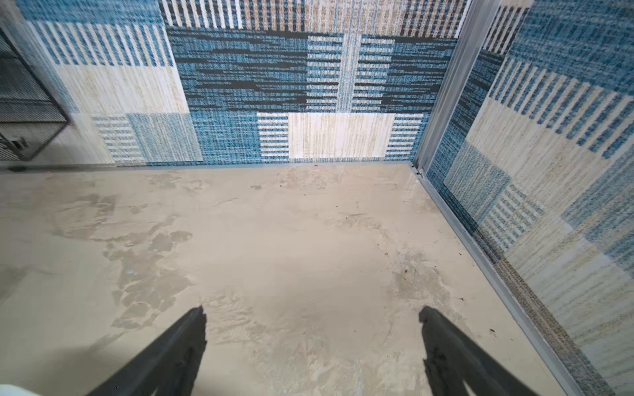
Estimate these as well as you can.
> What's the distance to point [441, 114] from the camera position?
513 mm, roughly.
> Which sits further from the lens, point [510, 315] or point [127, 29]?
Looks like point [127, 29].
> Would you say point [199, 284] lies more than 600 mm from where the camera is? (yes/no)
no
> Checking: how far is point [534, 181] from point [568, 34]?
Around 187 mm.
